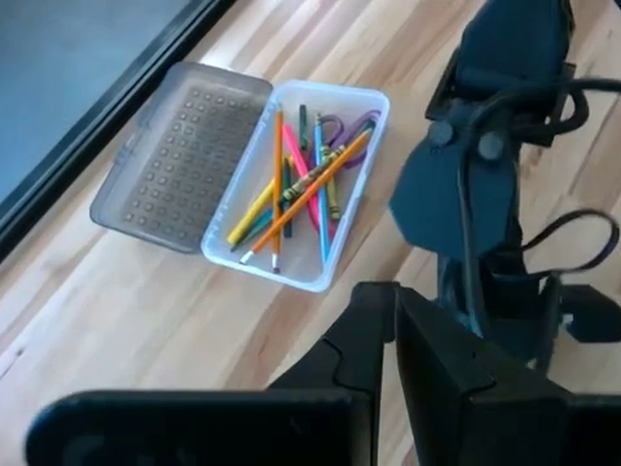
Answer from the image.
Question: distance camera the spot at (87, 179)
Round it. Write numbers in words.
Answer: Fifty-five centimetres

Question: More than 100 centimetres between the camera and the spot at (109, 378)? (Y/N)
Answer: N

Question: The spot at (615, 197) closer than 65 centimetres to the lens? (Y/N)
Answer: Y

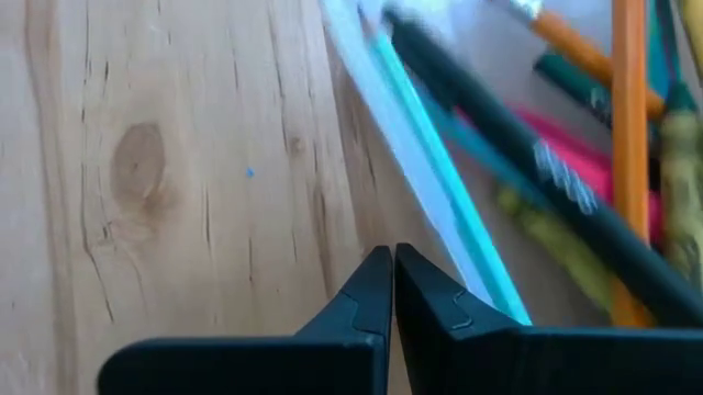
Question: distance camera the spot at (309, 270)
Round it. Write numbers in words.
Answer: Eleven centimetres

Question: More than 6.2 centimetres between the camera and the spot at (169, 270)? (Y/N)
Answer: Y

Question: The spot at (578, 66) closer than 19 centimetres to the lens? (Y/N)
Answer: Y

